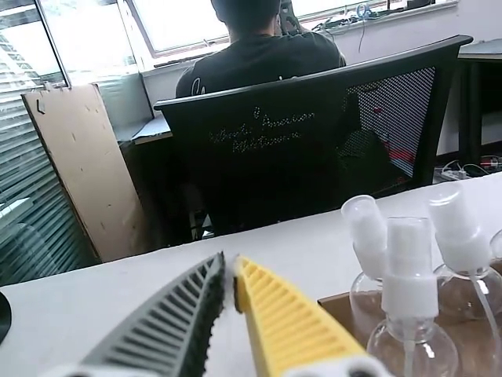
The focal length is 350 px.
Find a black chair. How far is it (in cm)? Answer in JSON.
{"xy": [314, 150], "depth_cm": 59.9}
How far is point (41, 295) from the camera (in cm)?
47.6
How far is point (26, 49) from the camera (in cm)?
103.8
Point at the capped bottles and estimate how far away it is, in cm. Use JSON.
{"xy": [412, 315], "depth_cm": 16.0}
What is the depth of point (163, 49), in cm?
203.1
